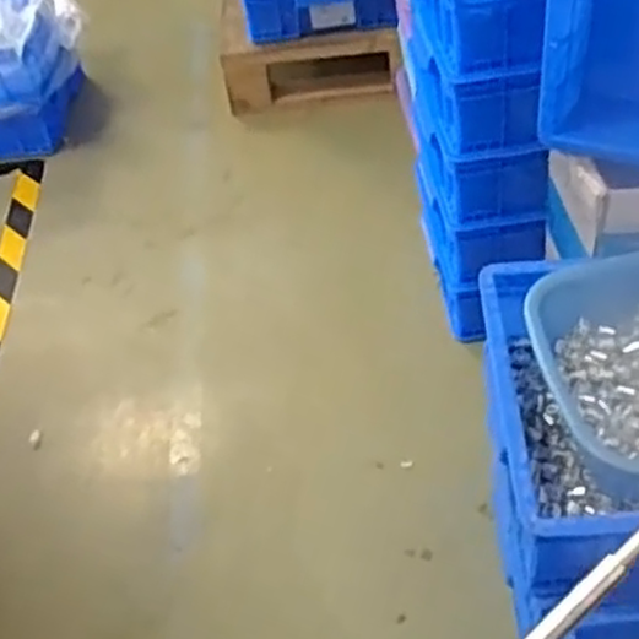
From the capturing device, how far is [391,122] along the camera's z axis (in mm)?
1574

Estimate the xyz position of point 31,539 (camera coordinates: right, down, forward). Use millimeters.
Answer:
(-332, 256, 1076)

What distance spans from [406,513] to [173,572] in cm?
27.5

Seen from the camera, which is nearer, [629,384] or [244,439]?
[629,384]

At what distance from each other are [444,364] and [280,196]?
0.45 m

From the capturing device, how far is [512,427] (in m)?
0.74

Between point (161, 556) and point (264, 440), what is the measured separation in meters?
0.21

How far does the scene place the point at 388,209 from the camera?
55.91 inches

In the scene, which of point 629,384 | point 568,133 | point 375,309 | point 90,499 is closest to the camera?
point 629,384

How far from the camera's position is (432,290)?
128.6 centimetres

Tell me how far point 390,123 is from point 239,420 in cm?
65.3

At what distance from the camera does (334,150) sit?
155.0cm

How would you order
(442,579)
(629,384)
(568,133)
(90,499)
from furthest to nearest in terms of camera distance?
(90,499) > (442,579) > (568,133) > (629,384)

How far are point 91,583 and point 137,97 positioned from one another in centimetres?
126.2

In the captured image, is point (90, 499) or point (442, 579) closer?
point (442, 579)

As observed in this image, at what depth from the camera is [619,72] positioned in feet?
2.80

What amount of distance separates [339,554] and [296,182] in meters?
0.71

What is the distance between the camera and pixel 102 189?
1.57 metres

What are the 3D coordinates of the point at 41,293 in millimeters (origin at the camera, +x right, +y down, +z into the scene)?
(-422, -40, 1405)

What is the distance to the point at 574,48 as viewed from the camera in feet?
2.77

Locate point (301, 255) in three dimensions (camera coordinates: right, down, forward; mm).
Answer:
(-26, -101, 1403)

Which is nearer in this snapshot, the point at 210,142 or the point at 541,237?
the point at 541,237

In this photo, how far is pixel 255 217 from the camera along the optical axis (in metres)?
1.47
